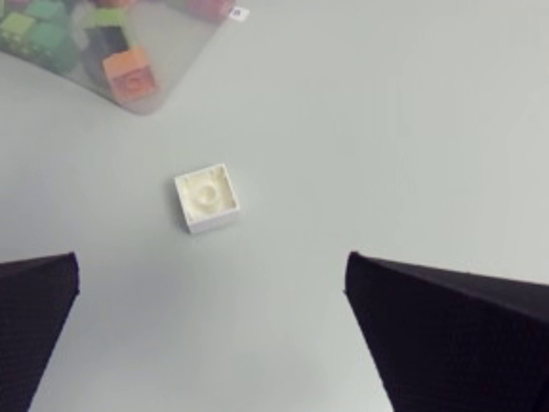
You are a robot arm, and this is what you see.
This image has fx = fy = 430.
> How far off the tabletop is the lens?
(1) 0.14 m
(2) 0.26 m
2
